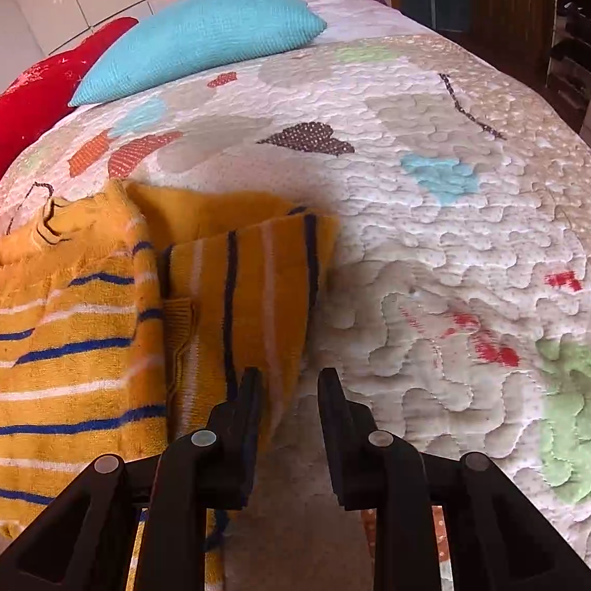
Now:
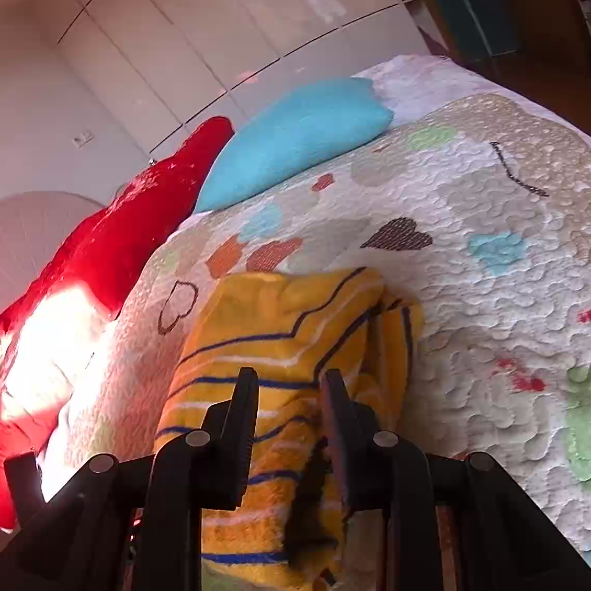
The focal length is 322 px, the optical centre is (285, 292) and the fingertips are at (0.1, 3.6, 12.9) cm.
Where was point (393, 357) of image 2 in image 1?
[288, 281]
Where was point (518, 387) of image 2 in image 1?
[483, 357]
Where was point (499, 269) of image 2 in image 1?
[445, 198]
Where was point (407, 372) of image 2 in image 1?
[308, 308]
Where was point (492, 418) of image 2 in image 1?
[441, 396]
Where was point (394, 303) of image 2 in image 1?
[295, 210]
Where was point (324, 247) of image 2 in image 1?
[208, 140]
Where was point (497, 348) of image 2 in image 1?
[449, 296]
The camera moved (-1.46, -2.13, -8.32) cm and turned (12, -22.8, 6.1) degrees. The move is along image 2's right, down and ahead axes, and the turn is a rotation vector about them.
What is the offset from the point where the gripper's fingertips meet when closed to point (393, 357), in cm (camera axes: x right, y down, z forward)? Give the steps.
Match in image 1: (288, 281)
Lens distortion: too large to triangulate
Depth by eye ≈ 21.0 cm
Right of the camera ≈ 7.4 cm
Down from the camera ≈ 4.5 cm
From the fingertips = (right, down, depth) - fingertips = (7.4, 4.5, 21.0) - (0.1, 3.6, 12.9) = (7.3, 0.9, 8.1) cm
Is that point where the fingertips would close? no
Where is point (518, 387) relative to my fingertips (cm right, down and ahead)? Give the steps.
Match in image 1: (483, 357)
Lens distortion: too large to triangulate
Depth by eye ≈ 15.2 cm
Right of the camera ≈ 14.2 cm
Down from the camera ≈ 5.8 cm
From the fingertips = (right, down, depth) - fingertips = (14.2, 5.8, 15.2) - (0.1, 3.6, 12.9) = (14.1, 2.2, 2.3) cm
Is that point where the fingertips would close? no
